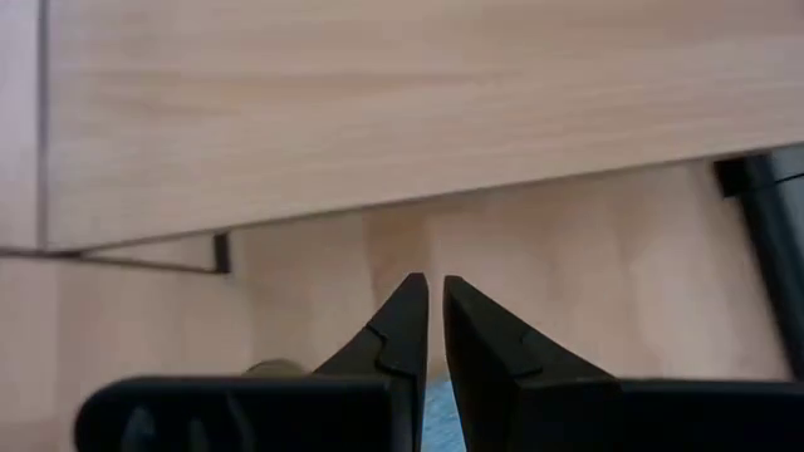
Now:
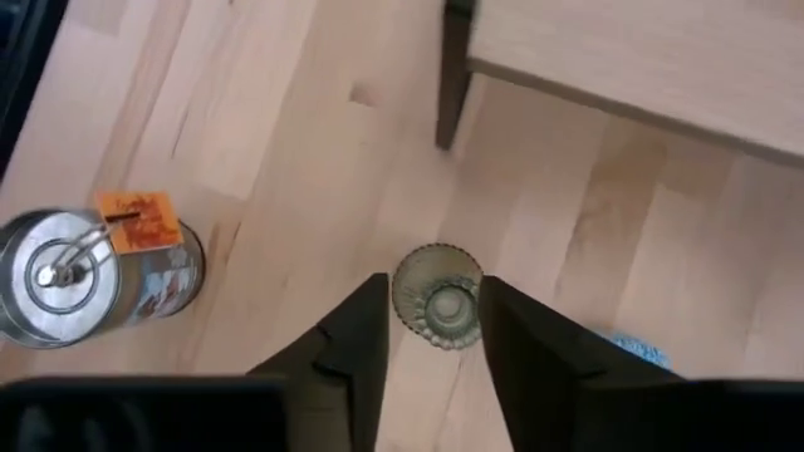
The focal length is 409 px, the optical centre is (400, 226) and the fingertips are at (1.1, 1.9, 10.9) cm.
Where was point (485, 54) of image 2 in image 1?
[82, 244]
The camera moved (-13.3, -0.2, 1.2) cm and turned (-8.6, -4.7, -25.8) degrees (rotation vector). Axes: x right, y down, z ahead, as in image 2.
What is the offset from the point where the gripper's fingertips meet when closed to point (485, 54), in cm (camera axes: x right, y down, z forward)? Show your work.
Match in image 1: (82, 244)
Lens distortion: small
With the camera's turn undone = (82, 244) rotated by (8.6, 4.7, 25.8) degrees = (160, 56)
Disparity in x = 160 − 485 = -325 px
Pixels from centre = 160 − 400 = -240 px
Depth = (focal length × move right − pixels from centre × move ahead) / disparity = (409 × (-13.3) − (-240) × 1.2) / (-325) = (-5439.7 − (-288)) / (-325) = -5151.7 / (-325) = 15.9 cm
Right of the camera = (x − centre x) × depth / focal length = (485 − 400) × 15.9 / 409 = 3.3 cm
Down from the camera = (y − centre y) × depth / focal length = (54 − 226) × 15.9 / 409 = -6.7 cm
Offset = (right, down, depth) − fingertips = (3.3, -6.7, 15.9) − (1.1, 1.9, 10.9) = (2.2, -8.6, 5.0) cm
Between the fingers? no
